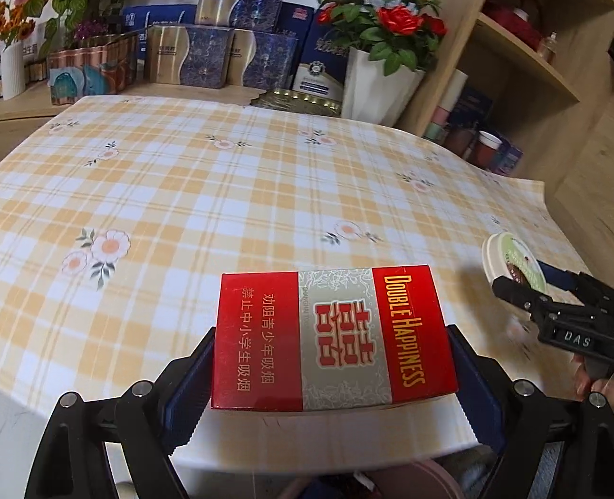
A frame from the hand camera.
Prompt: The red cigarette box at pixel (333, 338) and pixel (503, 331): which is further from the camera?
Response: pixel (503, 331)

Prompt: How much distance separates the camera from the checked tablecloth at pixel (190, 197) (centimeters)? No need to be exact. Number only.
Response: 29

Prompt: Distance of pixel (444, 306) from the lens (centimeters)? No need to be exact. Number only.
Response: 27

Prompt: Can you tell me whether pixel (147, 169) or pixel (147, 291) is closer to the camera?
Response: pixel (147, 291)

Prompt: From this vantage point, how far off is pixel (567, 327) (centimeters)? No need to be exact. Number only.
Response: 13

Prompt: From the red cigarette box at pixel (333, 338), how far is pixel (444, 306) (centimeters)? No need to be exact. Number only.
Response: 22

